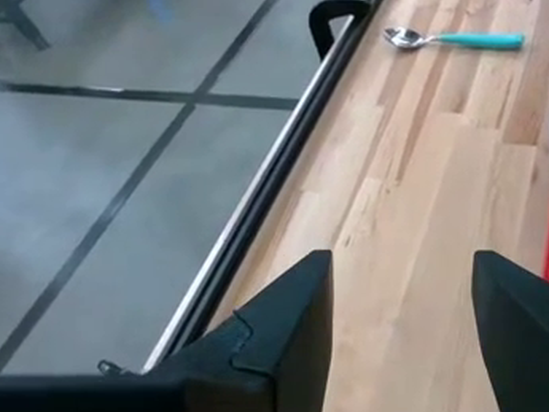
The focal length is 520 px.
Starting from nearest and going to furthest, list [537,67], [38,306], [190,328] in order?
[190,328]
[537,67]
[38,306]

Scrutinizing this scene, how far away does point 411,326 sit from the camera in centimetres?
44.4

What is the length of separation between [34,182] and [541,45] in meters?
2.253

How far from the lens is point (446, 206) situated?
507 millimetres

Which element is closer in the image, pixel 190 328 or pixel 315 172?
pixel 190 328

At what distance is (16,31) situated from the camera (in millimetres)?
3517

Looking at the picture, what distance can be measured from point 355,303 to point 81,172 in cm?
204.4

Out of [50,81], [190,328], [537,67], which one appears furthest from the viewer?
[50,81]

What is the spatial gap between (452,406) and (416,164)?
0.264 meters

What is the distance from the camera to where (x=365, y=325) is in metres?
0.463

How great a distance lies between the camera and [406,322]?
1.468 ft

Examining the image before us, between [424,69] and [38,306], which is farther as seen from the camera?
[38,306]

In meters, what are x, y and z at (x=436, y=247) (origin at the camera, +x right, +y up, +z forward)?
(0.157, -0.040, 0.483)

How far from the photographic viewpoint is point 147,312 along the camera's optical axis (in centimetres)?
170.5

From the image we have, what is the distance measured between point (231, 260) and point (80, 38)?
2.995 meters

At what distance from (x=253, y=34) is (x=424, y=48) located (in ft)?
6.616

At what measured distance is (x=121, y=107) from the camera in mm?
2545

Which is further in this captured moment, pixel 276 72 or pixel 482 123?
pixel 276 72

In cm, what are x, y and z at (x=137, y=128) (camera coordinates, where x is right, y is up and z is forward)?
(-58.7, 34.5, 238.3)

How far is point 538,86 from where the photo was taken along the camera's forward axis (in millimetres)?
561

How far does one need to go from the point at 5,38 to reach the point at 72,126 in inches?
53.65

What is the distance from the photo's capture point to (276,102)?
84.39 inches

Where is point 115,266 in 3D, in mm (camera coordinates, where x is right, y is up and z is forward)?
(-533, -205, 1887)
